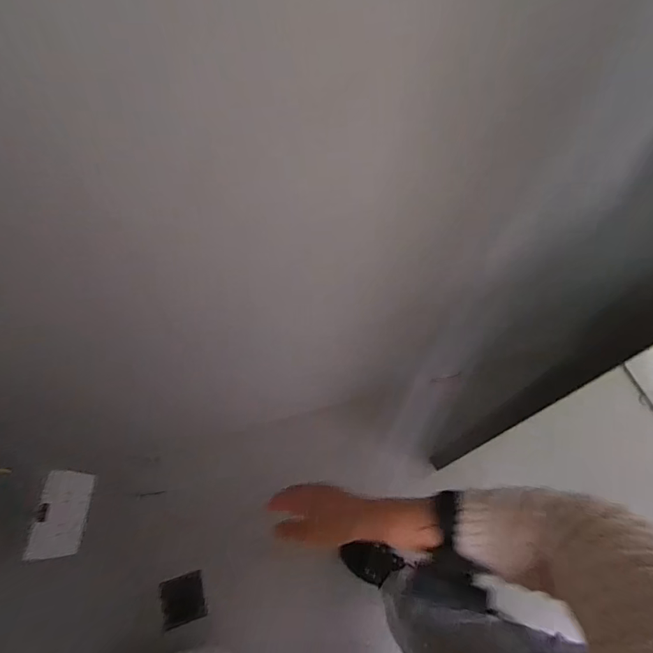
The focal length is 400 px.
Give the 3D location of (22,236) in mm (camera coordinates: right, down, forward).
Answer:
(-363, -108, 474)

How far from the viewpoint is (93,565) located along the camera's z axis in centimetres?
79.0

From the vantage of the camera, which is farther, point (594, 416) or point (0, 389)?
point (594, 416)

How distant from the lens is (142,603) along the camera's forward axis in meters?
0.884

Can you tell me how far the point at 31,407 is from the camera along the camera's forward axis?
1.791 feet

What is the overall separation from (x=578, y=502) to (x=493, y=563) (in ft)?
0.297

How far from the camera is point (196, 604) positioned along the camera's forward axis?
94.2 centimetres

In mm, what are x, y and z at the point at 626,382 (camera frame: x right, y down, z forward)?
(871, 162, 1151)

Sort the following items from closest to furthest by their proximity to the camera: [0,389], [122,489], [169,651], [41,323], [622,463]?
[0,389] < [41,323] < [122,489] < [169,651] < [622,463]

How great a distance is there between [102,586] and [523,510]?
869mm

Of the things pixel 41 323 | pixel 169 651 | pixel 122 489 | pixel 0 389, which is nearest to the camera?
pixel 0 389

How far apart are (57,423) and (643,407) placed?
4.624 feet

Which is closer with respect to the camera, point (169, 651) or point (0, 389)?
point (0, 389)

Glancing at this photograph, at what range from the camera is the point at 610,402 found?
1145 millimetres

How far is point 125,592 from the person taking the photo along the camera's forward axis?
0.852m

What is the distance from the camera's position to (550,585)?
318 millimetres

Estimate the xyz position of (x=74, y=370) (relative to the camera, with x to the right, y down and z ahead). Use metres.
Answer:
(-0.397, 0.069, 0.625)

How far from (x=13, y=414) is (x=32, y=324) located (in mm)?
117

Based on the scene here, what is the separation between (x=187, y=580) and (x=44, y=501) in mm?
517

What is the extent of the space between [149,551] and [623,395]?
51.97 inches

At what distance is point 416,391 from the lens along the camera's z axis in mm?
1056

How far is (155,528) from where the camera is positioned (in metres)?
0.898

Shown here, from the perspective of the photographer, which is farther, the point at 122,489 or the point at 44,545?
the point at 122,489
